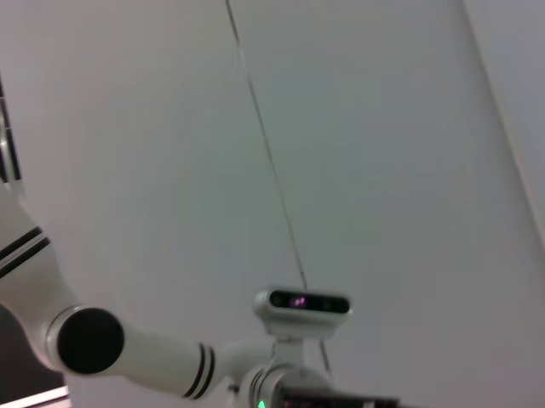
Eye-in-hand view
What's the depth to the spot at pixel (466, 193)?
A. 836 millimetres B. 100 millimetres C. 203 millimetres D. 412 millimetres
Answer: A.
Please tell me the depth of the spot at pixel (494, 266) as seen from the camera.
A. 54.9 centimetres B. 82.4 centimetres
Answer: B.
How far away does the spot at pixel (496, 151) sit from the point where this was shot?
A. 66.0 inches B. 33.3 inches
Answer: B.
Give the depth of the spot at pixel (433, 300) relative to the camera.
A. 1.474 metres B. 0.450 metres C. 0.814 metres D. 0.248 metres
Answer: C.
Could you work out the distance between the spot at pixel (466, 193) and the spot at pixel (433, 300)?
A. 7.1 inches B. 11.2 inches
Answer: A.
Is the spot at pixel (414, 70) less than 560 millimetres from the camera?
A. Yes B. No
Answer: B.
